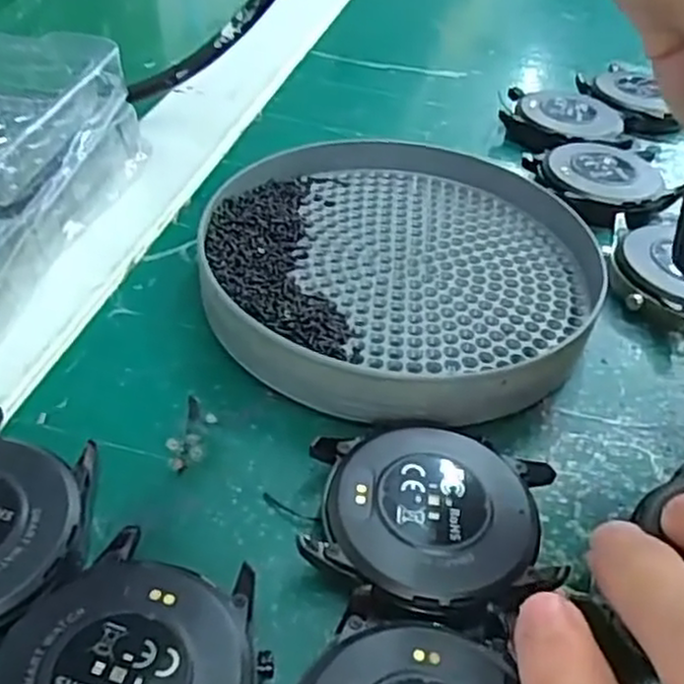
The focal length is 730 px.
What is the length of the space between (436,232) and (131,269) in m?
0.095

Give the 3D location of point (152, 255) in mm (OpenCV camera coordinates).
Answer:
(-59, -27, 227)

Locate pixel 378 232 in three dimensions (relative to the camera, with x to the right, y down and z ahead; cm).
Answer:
(1.2, -3.5, 23.1)

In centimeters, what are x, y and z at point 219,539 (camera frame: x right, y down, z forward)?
(-2.6, 4.2, 15.6)

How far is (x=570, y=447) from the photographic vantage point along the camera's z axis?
0.181 meters

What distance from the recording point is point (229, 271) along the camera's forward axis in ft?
0.654

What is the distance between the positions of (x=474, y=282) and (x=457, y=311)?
1.5cm

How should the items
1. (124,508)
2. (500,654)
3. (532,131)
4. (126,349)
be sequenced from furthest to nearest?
(532,131), (126,349), (124,508), (500,654)

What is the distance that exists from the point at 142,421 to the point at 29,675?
2.60 inches

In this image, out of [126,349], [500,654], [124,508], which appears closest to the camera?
[500,654]

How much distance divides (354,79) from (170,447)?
8.74 inches

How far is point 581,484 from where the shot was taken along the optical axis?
0.566 ft

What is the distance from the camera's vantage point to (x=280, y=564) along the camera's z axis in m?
0.152

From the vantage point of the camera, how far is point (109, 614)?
0.427 feet

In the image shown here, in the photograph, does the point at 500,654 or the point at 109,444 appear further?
the point at 109,444

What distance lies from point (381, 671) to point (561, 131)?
0.228 meters

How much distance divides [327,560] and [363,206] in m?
0.130

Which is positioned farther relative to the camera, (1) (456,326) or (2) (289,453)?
(1) (456,326)

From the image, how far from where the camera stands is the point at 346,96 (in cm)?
32.1

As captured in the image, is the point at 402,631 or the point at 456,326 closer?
the point at 402,631

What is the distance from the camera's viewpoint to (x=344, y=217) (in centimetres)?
23.5

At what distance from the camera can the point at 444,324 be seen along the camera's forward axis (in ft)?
0.657

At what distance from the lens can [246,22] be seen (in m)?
0.247
